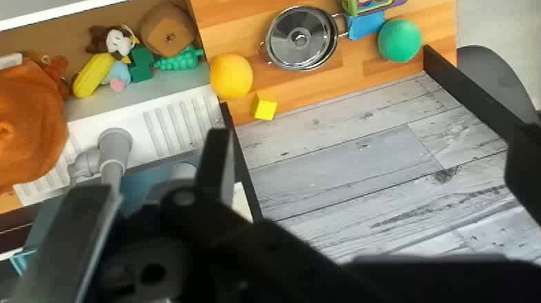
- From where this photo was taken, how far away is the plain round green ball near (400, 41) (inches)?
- 29.2 in.
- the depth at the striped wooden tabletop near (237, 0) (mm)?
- 703 mm.
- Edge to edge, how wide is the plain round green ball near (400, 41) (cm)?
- 6.5 cm.
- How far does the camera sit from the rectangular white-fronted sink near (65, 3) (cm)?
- 68.2 cm.
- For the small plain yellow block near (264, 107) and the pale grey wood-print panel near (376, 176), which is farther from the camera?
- The small plain yellow block.
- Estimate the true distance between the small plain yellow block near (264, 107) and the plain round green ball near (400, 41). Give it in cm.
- 22.4 cm.
